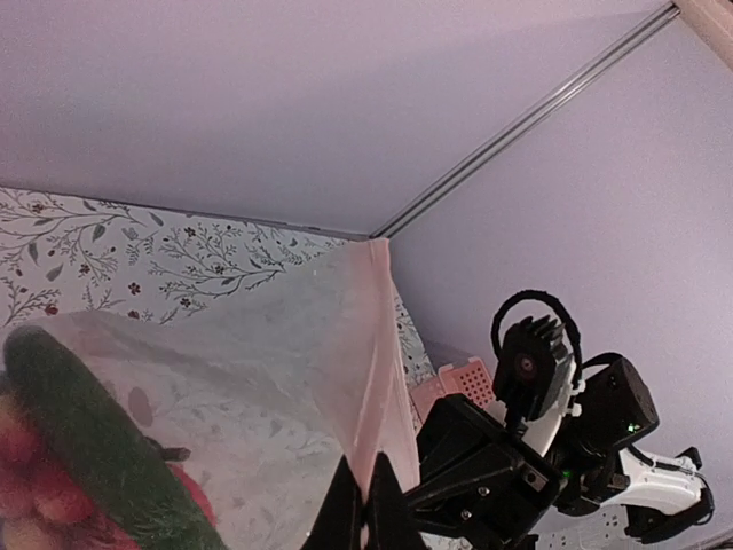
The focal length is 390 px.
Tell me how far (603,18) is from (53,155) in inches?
36.20

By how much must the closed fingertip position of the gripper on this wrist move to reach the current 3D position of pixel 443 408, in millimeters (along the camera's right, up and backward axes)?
(51, -36, -140)

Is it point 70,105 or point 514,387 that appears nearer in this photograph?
point 514,387

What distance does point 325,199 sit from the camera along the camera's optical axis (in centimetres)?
75.8

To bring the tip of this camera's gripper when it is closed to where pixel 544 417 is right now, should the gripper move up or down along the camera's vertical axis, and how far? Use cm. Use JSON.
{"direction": "down", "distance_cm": 3.7}

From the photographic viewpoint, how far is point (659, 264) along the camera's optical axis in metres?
0.615

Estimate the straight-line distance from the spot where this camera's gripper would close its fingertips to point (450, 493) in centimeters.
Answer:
11.2

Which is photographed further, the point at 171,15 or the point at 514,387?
the point at 171,15

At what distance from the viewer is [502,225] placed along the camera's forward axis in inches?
32.38

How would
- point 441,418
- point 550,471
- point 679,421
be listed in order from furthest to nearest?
point 679,421 → point 441,418 → point 550,471

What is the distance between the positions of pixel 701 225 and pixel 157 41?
3.011ft

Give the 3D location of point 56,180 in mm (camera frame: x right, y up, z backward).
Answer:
(-408, 119, -401)

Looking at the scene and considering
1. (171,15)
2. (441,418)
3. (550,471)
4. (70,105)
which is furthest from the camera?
(70,105)

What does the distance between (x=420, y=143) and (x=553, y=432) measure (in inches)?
24.35

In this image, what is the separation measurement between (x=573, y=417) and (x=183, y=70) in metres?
0.504

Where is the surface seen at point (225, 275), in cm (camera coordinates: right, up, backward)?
(-20.9, -0.9, -56.7)

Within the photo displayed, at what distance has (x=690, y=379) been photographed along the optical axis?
0.562 metres

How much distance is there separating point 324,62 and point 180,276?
348 mm

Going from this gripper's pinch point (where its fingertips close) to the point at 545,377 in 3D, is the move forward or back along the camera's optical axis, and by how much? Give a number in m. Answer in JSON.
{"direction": "forward", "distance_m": 0.085}

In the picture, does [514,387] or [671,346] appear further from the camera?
[671,346]

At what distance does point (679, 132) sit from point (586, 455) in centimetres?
72.2

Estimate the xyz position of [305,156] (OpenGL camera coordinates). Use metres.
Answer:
(-0.094, 0.184, -0.614)

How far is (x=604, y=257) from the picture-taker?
68.6 cm

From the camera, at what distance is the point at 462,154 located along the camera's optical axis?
0.816 metres

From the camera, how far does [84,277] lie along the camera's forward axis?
0.393m

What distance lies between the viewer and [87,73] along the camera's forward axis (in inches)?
12.22

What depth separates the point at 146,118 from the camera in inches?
15.94
